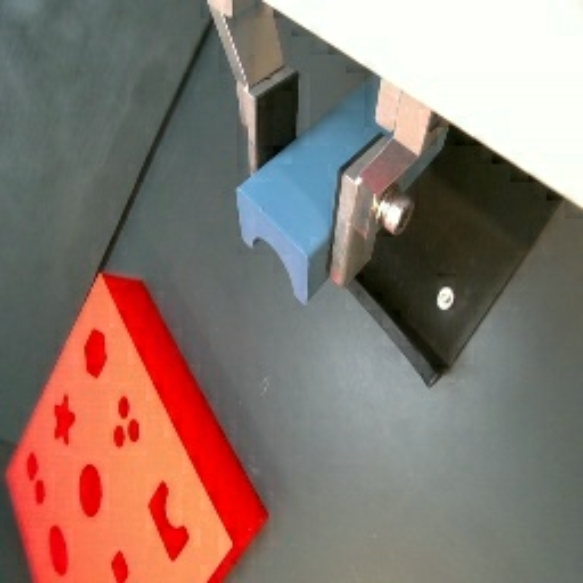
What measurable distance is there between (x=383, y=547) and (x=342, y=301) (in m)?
0.13

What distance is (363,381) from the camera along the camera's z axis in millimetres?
264

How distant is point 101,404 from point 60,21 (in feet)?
0.90

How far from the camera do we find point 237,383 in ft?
1.04

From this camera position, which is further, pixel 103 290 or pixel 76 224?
pixel 76 224

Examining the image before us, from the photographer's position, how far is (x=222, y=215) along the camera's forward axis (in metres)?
0.34

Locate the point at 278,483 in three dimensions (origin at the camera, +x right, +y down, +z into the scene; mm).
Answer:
(-5, 117, 292)

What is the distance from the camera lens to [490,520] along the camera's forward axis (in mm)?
219

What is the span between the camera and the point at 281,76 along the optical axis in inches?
5.33

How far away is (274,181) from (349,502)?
7.84 inches

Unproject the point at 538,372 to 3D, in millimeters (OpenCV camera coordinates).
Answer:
(153, 35, 213)

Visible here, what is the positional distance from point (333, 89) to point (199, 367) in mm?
222

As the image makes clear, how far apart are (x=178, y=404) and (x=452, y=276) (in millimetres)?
228

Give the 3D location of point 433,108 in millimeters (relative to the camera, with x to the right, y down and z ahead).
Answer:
(31, -29, 74)

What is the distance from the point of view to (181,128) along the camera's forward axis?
0.38 m

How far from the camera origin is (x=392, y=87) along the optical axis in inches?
3.95

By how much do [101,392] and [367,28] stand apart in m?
0.34

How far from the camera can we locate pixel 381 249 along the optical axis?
25.7 cm

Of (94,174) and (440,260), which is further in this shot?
(94,174)

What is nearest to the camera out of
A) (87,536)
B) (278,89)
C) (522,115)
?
(522,115)

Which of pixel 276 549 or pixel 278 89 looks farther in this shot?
pixel 276 549

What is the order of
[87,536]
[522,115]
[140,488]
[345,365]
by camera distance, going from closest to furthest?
[522,115]
[345,365]
[140,488]
[87,536]

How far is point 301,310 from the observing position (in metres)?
0.29
